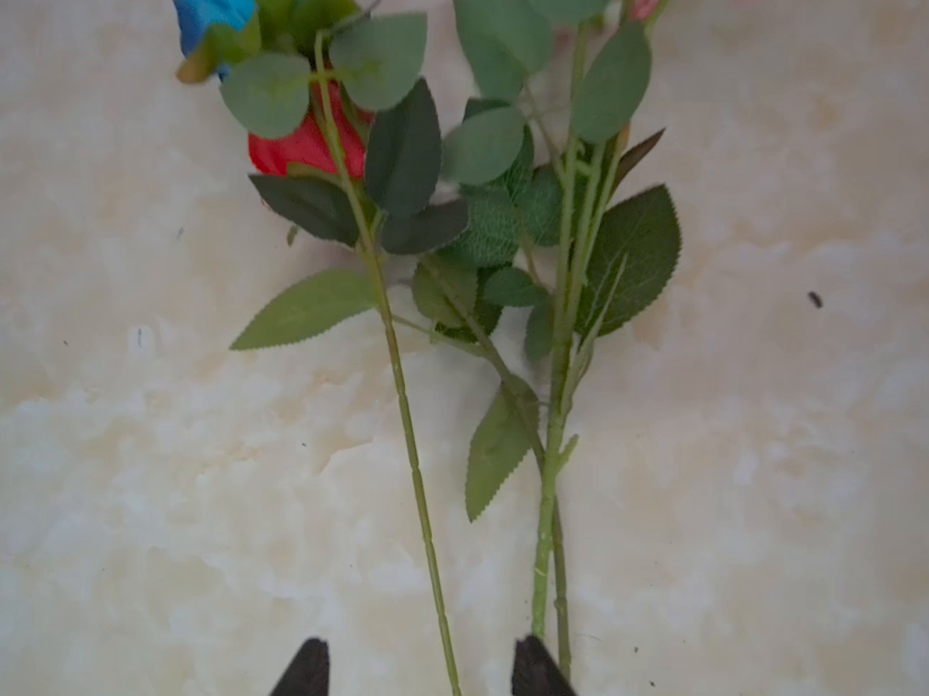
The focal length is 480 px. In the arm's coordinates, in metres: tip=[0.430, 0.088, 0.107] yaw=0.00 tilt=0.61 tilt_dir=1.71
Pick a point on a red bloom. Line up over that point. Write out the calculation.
Red bloom: pixel (303, 147)
Where the gripper would land: (435, 564)
Offset right in the image ≈ -0.044 m
Offset up in the image ≈ 0.144 m
Image right, in the arm's axes = (cos(yaw), sin(yaw)) = (cos(0.00), sin(0.00)) = (1.000, 0.000)
Image up, in the arm's axes = (-sin(yaw), cos(yaw)) = (0.000, 1.000)
Move = offset right · image right + offset up · image up = -0.044 · (1.000, 0.000) + 0.144 · (0.000, 1.000) = (-0.044, 0.144) m
New position = tip + move = (0.430, 0.088) + (-0.044, 0.144) = (0.386, 0.232) m
Distance to move = √((-0.044)² + 0.144²) = 0.151 m
Lined up already (within 0.02 m)? 0.151 ≥ 0.02, so no
